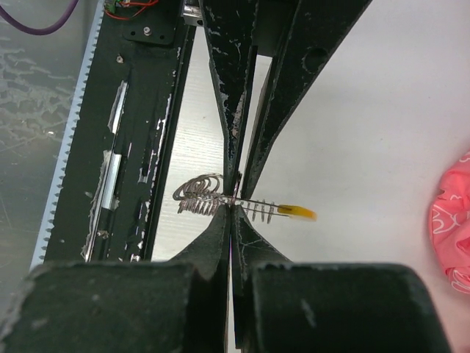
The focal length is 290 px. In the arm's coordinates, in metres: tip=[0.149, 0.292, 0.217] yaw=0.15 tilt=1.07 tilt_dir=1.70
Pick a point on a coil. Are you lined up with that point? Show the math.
Coil: at (201, 199)
Going straight down, the gripper lands at: (227, 221)
Offset right in the picture ~ -0.017 m
Offset up in the picture ~ 0.007 m
Picture right, in the arm's axes = (cos(yaw), sin(yaw)) = (cos(0.15), sin(0.15)) = (0.989, 0.149)
Picture up, in the arm's axes = (-sin(yaw), cos(yaw)) = (-0.149, 0.989)
Move = offset right * picture right + offset up * picture up = -0.017 * (0.989, 0.149) + 0.007 * (-0.149, 0.989) = (-0.018, 0.004) m
Target = tip + move = (0.149, 0.292) + (-0.018, 0.004) = (0.131, 0.296) m
Distance to move = sqrt((-0.018)**2 + 0.004**2) = 0.018 m
Lined up (within 0.02 m)? 0.018 < 0.02, so yes
